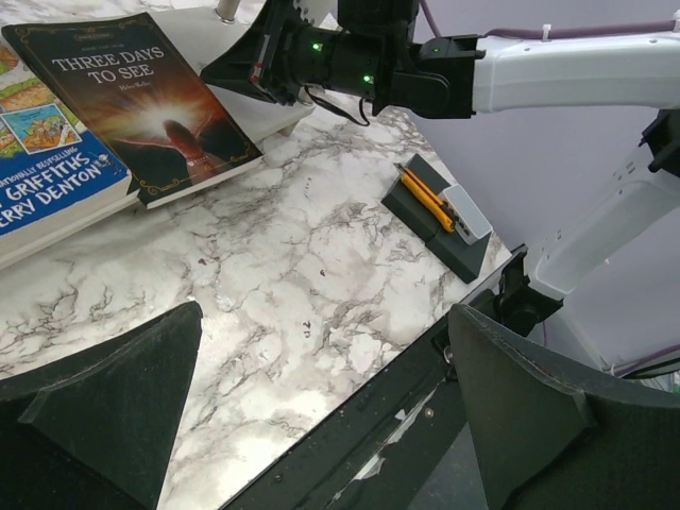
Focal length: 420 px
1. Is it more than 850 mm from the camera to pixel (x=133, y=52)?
No.
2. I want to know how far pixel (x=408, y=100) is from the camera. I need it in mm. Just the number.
392
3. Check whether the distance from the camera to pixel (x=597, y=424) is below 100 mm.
Yes.
